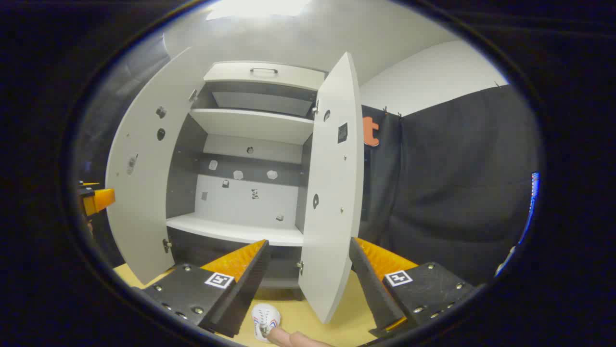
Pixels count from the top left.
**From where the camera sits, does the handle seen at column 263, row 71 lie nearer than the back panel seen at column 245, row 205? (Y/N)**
Y

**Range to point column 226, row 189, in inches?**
Point column 226, row 189 sits about 26.1 inches away.

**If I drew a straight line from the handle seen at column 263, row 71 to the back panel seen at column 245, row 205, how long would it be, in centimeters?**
About 68.3 centimeters, straight-line.

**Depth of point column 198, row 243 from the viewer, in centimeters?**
Looks like 52.4 centimeters.

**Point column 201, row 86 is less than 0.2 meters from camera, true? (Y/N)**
N

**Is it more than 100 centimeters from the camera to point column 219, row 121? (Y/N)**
N

